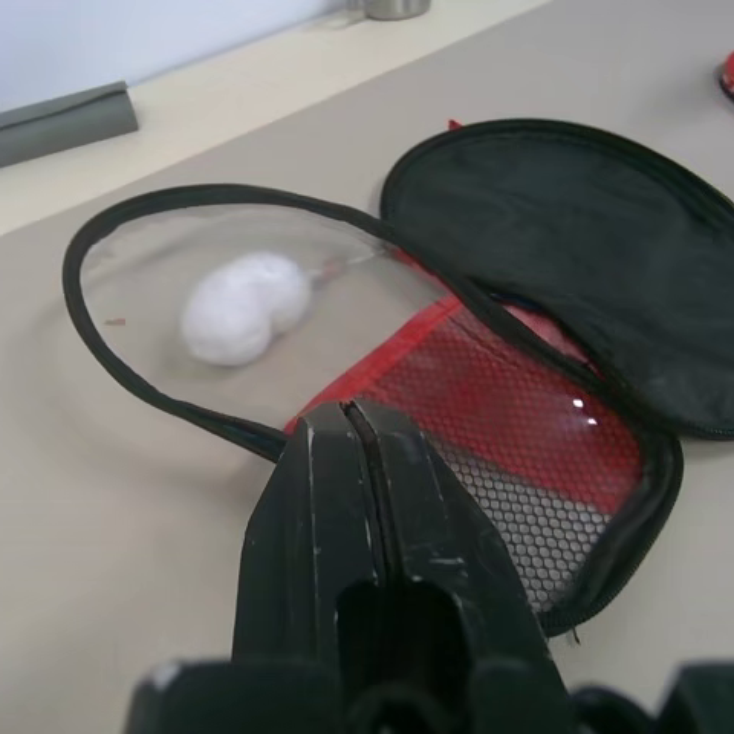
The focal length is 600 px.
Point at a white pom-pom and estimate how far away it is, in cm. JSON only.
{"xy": [254, 298], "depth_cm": 24.9}
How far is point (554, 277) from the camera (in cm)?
28.4
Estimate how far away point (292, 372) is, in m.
0.25
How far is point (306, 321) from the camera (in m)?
0.27
